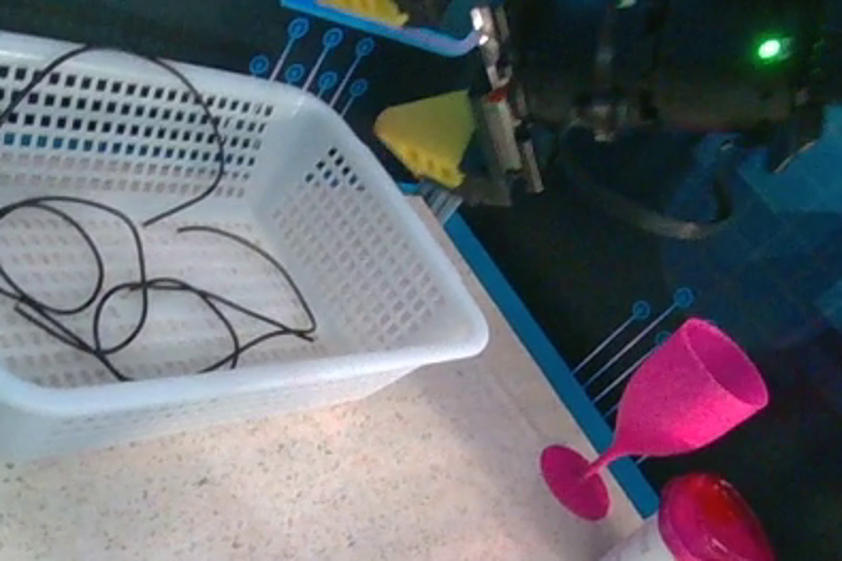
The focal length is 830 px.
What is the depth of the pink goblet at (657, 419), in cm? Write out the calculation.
Physical span ≈ 18.3 cm
Opposite edges: (559, 502), (741, 350)
Span in pixels = √((741 - 559)² + (502 - 350)²) = 237 px
Depth = focal length × physical span / span in pixels = 830 × 18.3 / 237 = 64.1 cm
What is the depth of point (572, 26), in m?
0.322
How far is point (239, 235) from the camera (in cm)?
64.6
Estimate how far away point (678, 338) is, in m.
0.594
